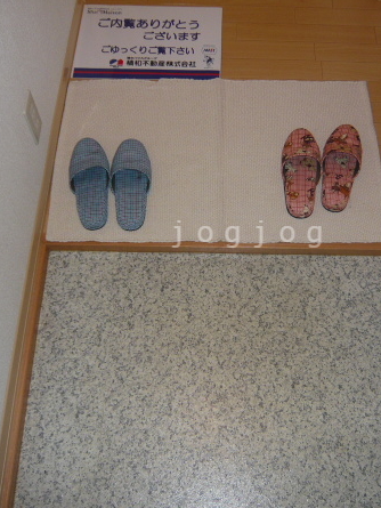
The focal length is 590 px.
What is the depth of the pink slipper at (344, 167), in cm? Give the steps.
Edges: (344, 124), (337, 212)
Real size across the line of sight ≈ 22.0 cm
Size in the image = √((344 - 337)² + (212 - 124)²) = 88 px
Depth = focal length · real size / size in the image = 590 · 22.0 / 88 = 147.5 cm
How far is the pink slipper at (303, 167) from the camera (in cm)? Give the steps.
Edges: (300, 127), (300, 219)
Real size across the line of sight ≈ 22.5 cm
Size in the image = 219 - 127 = 92 px
Depth = focal length · real size / size in the image = 590 · 22.5 / 92 = 144.3 cm
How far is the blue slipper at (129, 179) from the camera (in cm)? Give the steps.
Edges: (131, 138), (131, 231)
Real size across the line of sight ≈ 22.3 cm
Size in the image = 231 - 138 = 93 px
Depth = focal length · real size / size in the image = 590 · 22.3 / 93 = 141.5 cm
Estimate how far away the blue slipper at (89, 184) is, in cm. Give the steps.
Edges: (88, 137), (88, 230)
Real size across the line of sight ≈ 22.3 cm
Size in the image = 230 - 137 = 93 px
Depth = focal length · real size / size in the image = 590 · 22.3 / 93 = 141.5 cm
